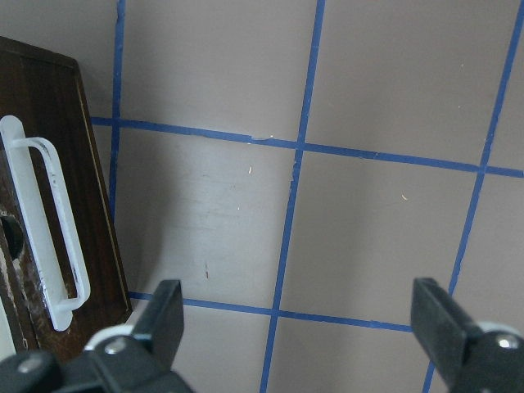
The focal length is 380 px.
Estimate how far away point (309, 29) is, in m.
0.460
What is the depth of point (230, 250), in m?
0.522
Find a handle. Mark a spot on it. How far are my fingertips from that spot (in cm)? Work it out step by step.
Where the fingertips would meet: pixel (296, 288), depth ≈ 15.9 cm
Handle: pixel (46, 263), depth ≈ 35.4 cm
Forward = object depth − fingertip depth = 35.4 − 15.9 = 19.5 cm
Right of the fingertips ≈ -21.7 cm
Down from the fingertips ≈ 2.5 cm
Total distance = √(forward² + right² + down²) = √(19.5² + (-21.7)² + 2.5²) = 29.3 cm
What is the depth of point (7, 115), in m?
0.340
